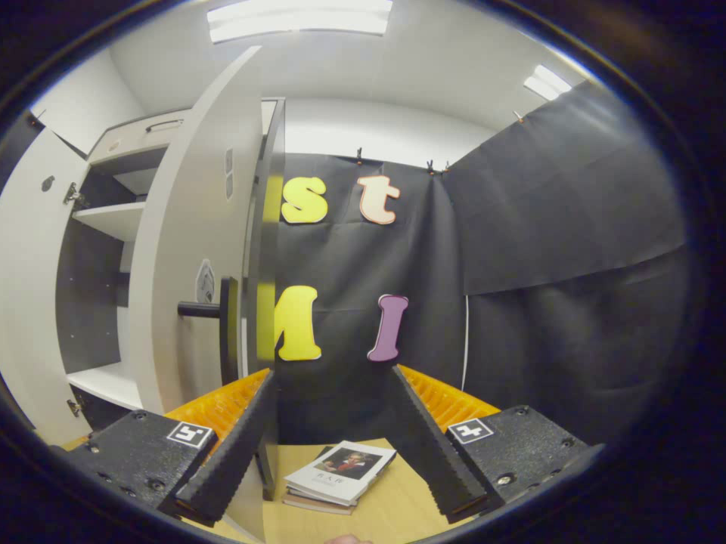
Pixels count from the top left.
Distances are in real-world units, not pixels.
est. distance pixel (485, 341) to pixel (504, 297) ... 205 mm
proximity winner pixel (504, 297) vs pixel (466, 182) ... pixel (504, 297)
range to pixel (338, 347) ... 812 mm
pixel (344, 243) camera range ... 889 mm
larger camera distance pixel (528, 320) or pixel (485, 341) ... pixel (485, 341)
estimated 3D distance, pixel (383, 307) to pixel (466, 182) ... 712 mm
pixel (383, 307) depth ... 883 mm
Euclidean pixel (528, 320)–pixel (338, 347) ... 680 mm
